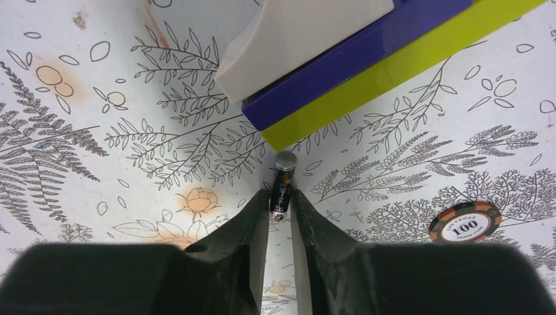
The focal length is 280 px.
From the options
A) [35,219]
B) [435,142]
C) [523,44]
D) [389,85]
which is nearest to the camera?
[389,85]

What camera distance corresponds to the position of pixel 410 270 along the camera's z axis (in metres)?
0.032

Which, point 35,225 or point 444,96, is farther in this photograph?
point 35,225

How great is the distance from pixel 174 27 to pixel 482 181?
0.162m

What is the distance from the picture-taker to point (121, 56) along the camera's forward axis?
0.104 meters

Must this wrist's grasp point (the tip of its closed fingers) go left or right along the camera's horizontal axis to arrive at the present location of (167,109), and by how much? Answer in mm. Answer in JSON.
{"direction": "left", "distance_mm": 46}

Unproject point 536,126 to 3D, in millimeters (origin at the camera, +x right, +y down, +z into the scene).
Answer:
(116, -16, 127)

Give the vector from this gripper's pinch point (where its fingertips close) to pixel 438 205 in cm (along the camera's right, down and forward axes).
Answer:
(9.0, 0.7, 1.0)

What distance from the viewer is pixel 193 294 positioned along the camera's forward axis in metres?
0.045

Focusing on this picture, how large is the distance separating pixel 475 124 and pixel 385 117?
42 mm

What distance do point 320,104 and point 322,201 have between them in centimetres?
8.2

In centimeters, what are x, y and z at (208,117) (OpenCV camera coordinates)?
(-3.1, -1.8, 12.0)

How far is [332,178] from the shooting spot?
14.4 cm

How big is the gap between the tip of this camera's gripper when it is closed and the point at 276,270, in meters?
0.076

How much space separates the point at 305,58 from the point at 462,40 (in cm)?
4.0

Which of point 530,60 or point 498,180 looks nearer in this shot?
point 530,60

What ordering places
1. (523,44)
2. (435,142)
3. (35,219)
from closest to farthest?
(523,44) < (435,142) < (35,219)

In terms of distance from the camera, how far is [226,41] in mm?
101

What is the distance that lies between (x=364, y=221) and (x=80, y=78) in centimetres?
15.5

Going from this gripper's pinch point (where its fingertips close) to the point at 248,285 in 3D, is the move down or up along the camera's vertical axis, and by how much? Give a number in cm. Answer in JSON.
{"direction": "down", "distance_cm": 1.9}

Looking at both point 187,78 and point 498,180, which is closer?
point 187,78

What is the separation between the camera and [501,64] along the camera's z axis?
0.108m

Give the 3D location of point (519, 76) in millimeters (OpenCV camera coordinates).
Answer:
(95, -34, 112)

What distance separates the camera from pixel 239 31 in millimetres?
99

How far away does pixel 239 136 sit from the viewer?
0.127 m

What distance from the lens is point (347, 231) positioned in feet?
0.564

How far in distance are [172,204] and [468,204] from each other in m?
0.165
